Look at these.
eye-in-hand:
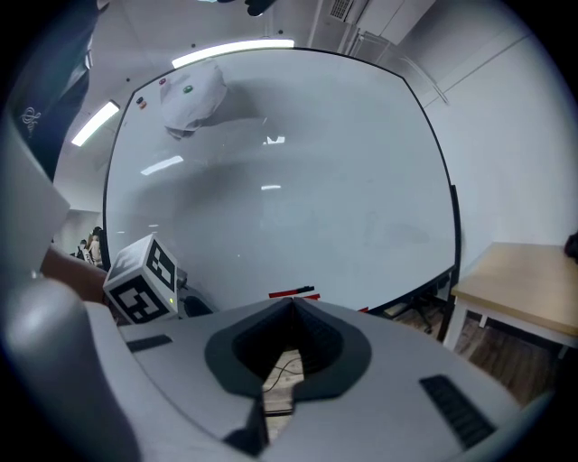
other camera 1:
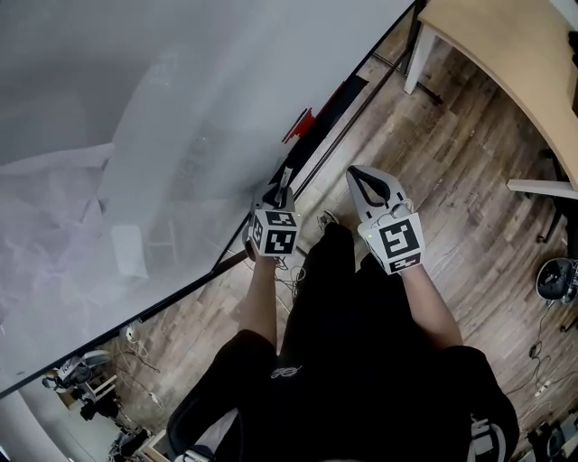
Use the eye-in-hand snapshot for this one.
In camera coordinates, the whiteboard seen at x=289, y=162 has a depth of 264 mm.
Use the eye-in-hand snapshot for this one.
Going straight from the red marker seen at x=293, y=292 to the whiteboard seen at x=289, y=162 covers 267 mm.
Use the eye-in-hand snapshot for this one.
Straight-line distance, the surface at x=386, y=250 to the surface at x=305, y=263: 204 mm.
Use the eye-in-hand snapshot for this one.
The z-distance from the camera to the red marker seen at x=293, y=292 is 264 mm.
